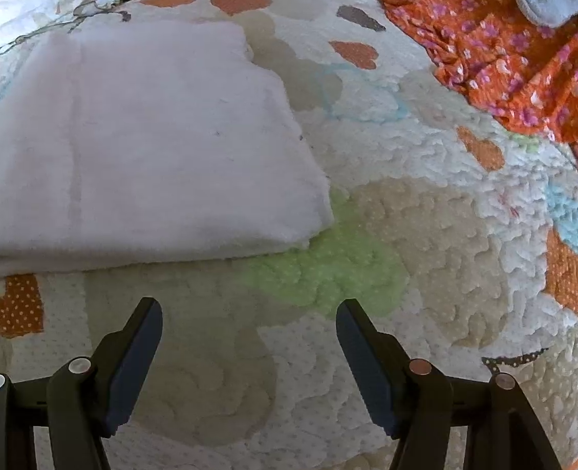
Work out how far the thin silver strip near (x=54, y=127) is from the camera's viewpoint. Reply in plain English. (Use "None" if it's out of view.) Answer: None
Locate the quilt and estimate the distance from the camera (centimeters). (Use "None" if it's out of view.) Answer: (x=433, y=226), 19.4 centimetres
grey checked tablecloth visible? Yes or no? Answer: no
